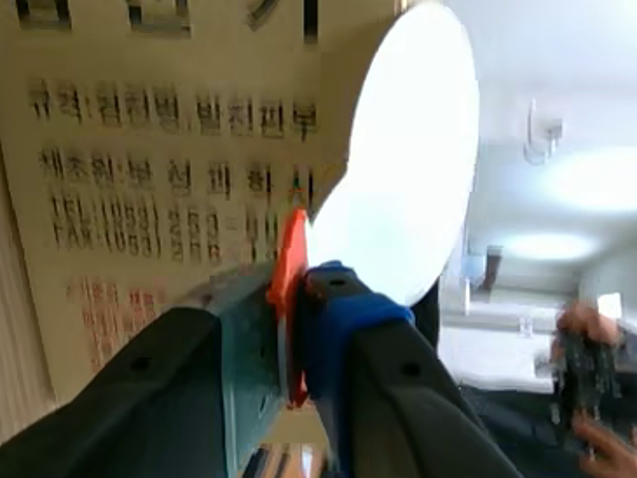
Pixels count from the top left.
**Question:** From the camera, how far is the paddle at (x=402, y=154)? Reply in plain English.
**Answer:** Around 158mm.

**Question:** From the camera, how far is the point at (x=508, y=70)? Reply in plain English.
**Answer:** Around 2585mm.

**Question:** From the camera, how far is the point at (x=245, y=44)? Reply in plain English.
**Answer:** Around 151mm.

**Question:** From the camera, how far is the point at (x=28, y=323)? Reply in plain English.
**Answer:** Around 199mm.

